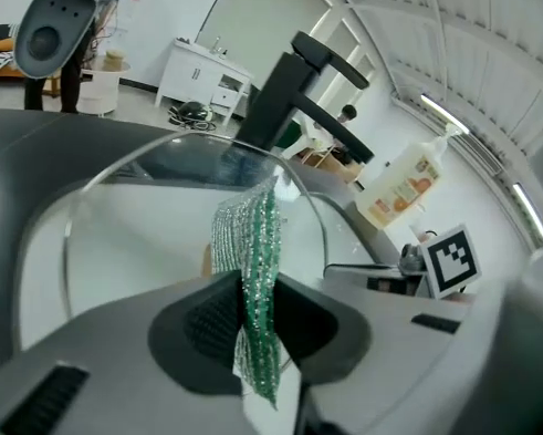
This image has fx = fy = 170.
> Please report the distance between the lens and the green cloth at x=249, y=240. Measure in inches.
It's 3.9in away.
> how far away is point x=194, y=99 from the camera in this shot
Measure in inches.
Roughly 59.2in from the viewpoint.
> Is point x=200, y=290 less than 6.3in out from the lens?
Yes.
